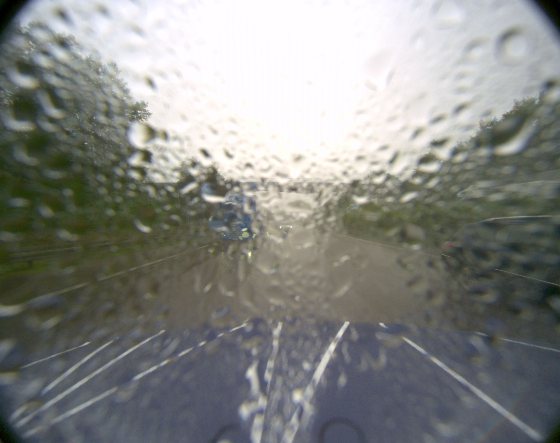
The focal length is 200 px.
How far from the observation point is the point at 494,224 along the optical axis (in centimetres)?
642

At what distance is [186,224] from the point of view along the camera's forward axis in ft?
79.7

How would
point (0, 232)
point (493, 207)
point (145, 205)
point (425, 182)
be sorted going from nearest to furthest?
1. point (493, 207)
2. point (0, 232)
3. point (145, 205)
4. point (425, 182)

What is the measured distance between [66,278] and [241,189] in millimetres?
37705

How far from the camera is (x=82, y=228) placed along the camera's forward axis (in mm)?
13987

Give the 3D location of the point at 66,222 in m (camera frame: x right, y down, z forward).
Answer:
(-14.35, -0.07, 13.15)

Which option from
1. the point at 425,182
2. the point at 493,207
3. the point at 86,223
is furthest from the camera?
the point at 425,182

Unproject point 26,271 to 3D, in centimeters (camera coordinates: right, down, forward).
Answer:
(-960, 179, 741)

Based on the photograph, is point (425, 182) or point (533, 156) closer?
point (533, 156)

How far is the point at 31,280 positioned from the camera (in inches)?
256

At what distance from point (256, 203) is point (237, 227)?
3.69 m

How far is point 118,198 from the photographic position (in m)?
22.2

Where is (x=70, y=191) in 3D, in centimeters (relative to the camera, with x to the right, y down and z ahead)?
(-1731, -264, 1619)

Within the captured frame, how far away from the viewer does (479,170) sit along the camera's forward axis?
103 ft

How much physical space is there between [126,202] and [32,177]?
679 centimetres

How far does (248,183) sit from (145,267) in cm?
3737

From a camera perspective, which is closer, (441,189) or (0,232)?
(0,232)

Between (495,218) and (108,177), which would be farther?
(108,177)

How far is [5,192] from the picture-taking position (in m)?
11.7

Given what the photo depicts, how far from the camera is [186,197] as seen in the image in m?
24.2

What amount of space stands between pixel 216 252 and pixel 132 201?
21.1 m

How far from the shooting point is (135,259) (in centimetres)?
985

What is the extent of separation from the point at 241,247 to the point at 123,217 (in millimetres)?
13044
